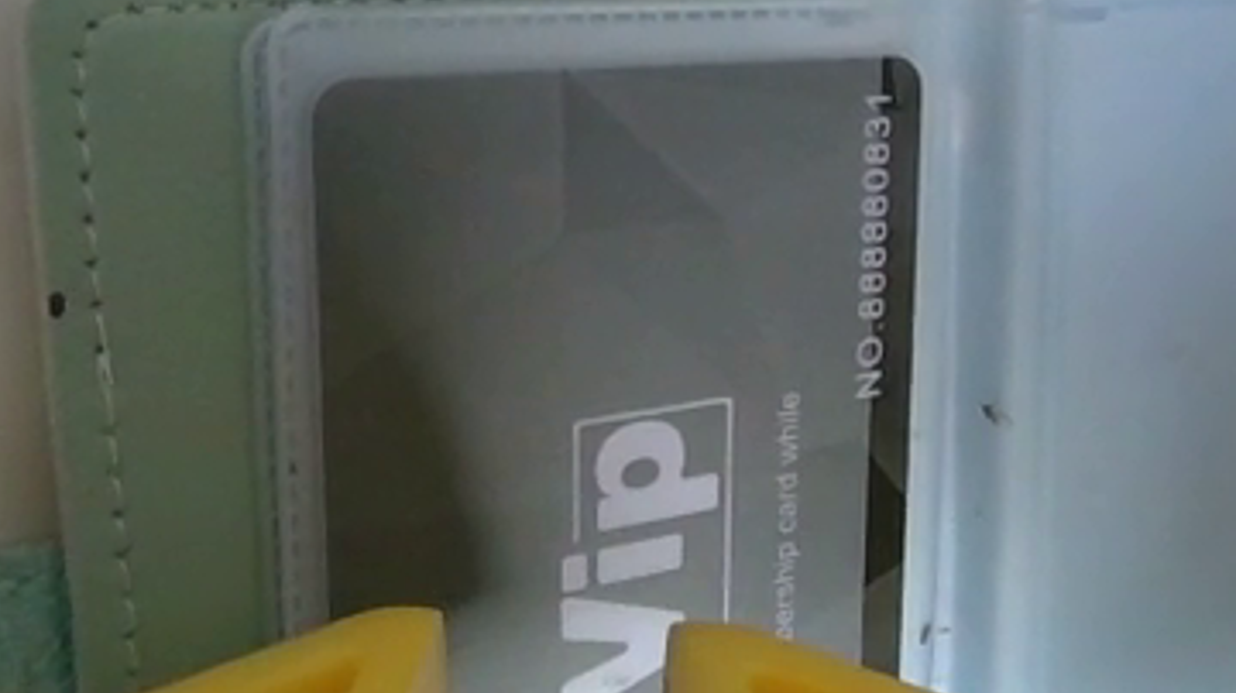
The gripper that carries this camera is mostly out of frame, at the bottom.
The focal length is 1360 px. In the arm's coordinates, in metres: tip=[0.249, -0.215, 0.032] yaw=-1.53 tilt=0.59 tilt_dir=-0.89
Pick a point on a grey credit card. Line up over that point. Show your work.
Grey credit card: pixel (619, 289)
Going straight down, the gripper lands at: (481, 613)
Gap right in the picture: about 0.012 m
Gap up in the picture: about 0.025 m
Picture right, in the arm's axes = (cos(yaw), sin(yaw)) = (cos(-1.53), sin(-1.53)) = (0.041, -0.999)
Picture up, in the arm's axes = (-sin(yaw), cos(yaw)) = (0.999, 0.041)
Move = gap right * picture right + gap up * picture up = 0.012 * (0.041, -0.999) + 0.025 * (0.999, 0.041) = (0.025, -0.011) m
Goal = tip + move = (0.249, -0.215) + (0.025, -0.011) = (0.274, -0.226) m
Distance to move = sqrt(0.025^2 + (-0.011)^2) = 0.027 m
Lined up before moving (within 0.02 m)? 0.027 >= 0.02, so no
